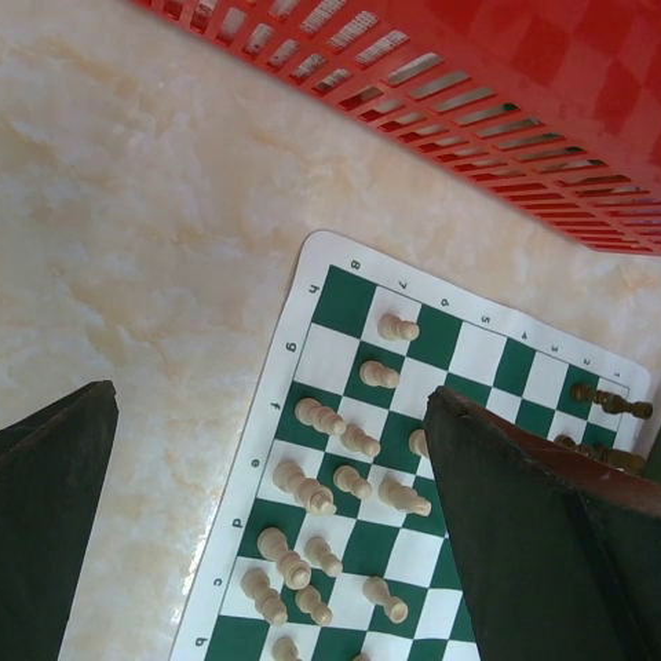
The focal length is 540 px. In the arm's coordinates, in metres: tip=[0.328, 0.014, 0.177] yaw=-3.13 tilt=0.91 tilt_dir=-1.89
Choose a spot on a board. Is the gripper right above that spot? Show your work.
Board: pixel (490, 351)
Going straight down, the gripper lands at: (158, 357)
Error right in the image ≈ 0.234 m
Error up in the image ≈ -0.003 m
Image right, in the arm's axes = (cos(yaw), sin(yaw)) = (cos(-3.13), sin(-3.13)) = (-1.000, -0.012)
Image up, in the arm's axes = (-sin(yaw), cos(yaw)) = (0.012, -1.000)
Move = error right * image right + error up * image up = 0.234 * (-1.000, -0.012) + (-0.003) * (0.012, -1.000) = (-0.234, 0.000) m
New position = tip + move = (0.328, 0.014) + (-0.234, 0.000) = (0.094, 0.014) m
Distance to move = sqrt((-0.234)^2 + 0.000^2) = 0.234 m
Lined up (within 0.02 m)? 0.234 >= 0.02, so no
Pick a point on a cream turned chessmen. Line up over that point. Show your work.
Cream turned chessmen: pixel (273, 547)
Going straight down, the gripper lands at: (158, 357)
Error right in the image ≈ 0.065 m
Error up in the image ≈ -0.114 m
Image right, in the arm's axes = (cos(yaw), sin(yaw)) = (cos(-3.13), sin(-3.13)) = (-1.000, -0.012)
Image up, in the arm's axes = (-sin(yaw), cos(yaw)) = (0.012, -1.000)
Move = error right * image right + error up * image up = 0.065 * (-1.000, -0.012) + (-0.114) * (0.012, -1.000) = (-0.066, 0.113) m
New position = tip + move = (0.328, 0.014) + (-0.066, 0.113) = (0.262, 0.127) m
Distance to move = sqrt((-0.066)^2 + 0.113^2) = 0.131 m
Lined up to begin with (within 0.02 m)? 0.131 >= 0.02, so no
